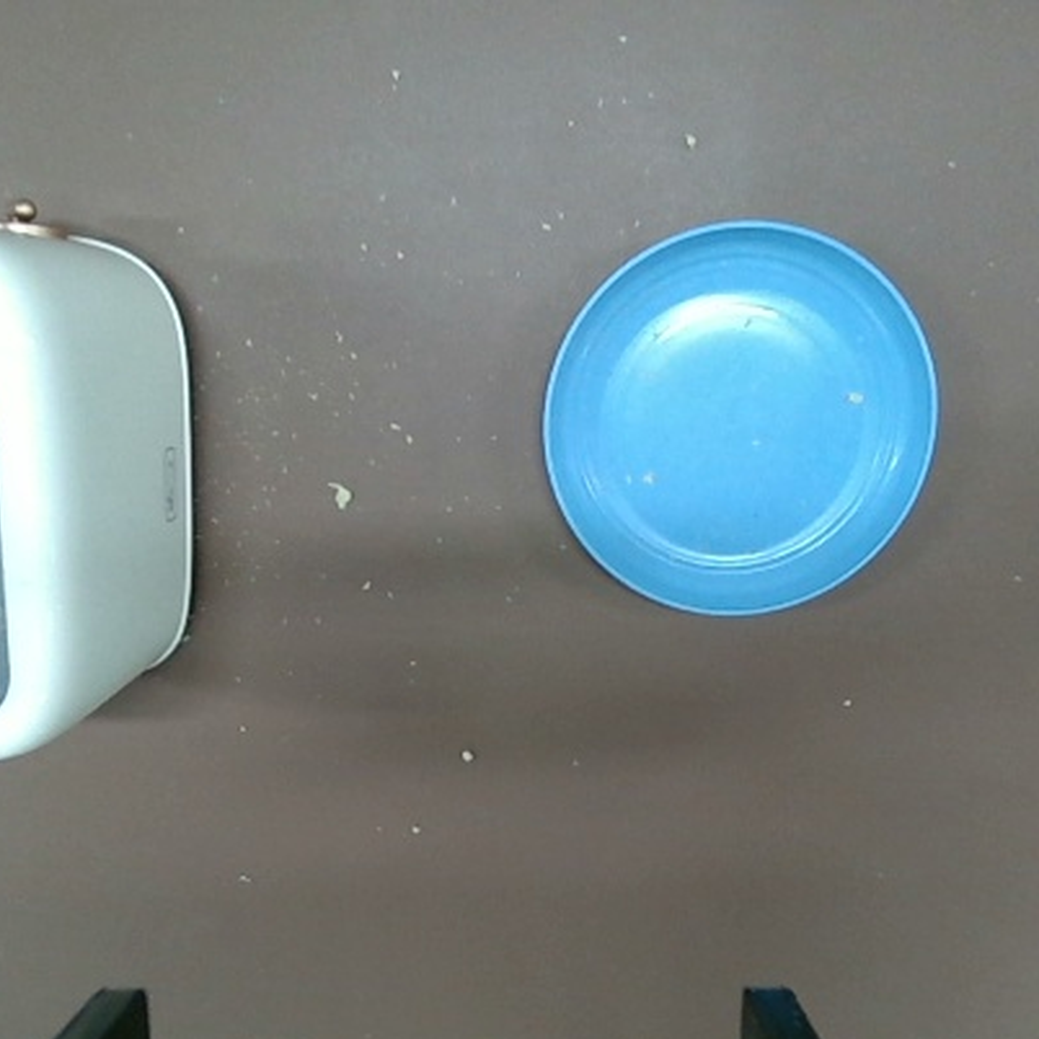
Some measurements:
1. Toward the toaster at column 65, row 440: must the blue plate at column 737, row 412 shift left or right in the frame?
left
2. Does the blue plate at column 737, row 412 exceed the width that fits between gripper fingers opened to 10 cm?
Yes
